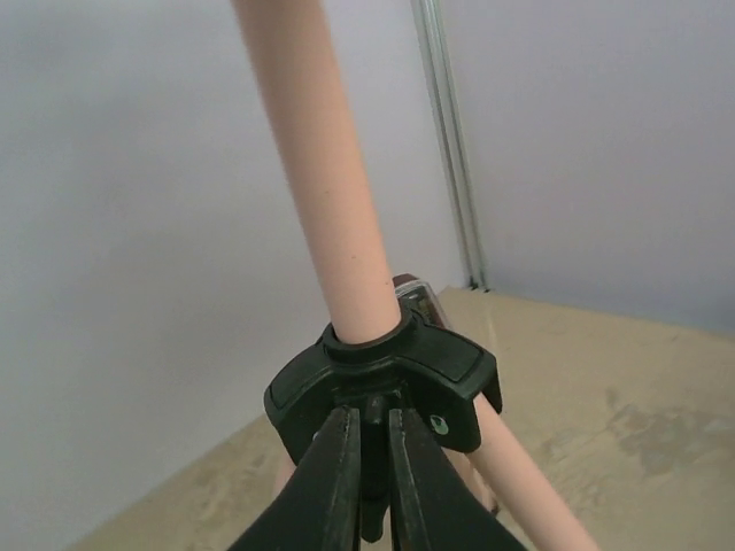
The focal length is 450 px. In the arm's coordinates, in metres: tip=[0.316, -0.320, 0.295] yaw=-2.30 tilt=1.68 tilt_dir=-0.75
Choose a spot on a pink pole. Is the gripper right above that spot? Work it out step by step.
Pink pole: at (284, 31)
Going straight down, the gripper lands at: (384, 471)
Offset right in the picture ≈ 0.000 m
Offset up in the picture ≈ 0.023 m
Picture right, in the arm's axes = (cos(yaw), sin(yaw)) = (cos(-2.30), sin(-2.30)) = (-0.666, -0.746)
Picture up, in the arm's axes = (-sin(yaw), cos(yaw)) = (0.746, -0.666)
Move = offset right × picture right + offset up × picture up = 0.000 × (-0.666, -0.746) + 0.023 × (0.746, -0.666) = (0.017, -0.015) m
Target = tip + move = (0.316, -0.320) + (0.017, -0.015) = (0.333, -0.335) m
Distance to move = √(0.017² + (-0.015)²) = 0.023 m
Lined up (within 0.02 m)? 0.023 ≥ 0.02, so no
